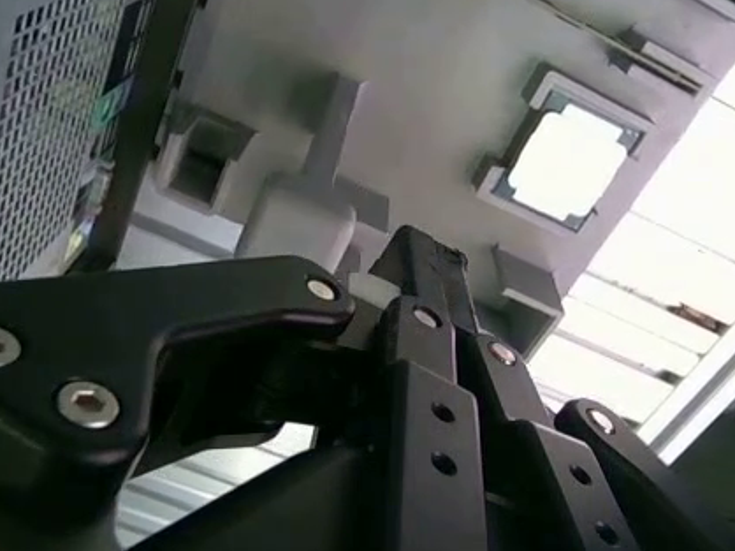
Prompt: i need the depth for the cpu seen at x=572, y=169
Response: 318 mm

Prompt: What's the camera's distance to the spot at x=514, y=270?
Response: 342 mm

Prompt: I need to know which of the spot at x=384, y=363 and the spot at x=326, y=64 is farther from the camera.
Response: the spot at x=326, y=64

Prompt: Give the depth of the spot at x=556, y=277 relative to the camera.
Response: 363 mm

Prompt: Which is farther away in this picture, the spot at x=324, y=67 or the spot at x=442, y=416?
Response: the spot at x=324, y=67

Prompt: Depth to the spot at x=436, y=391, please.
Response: 96 mm

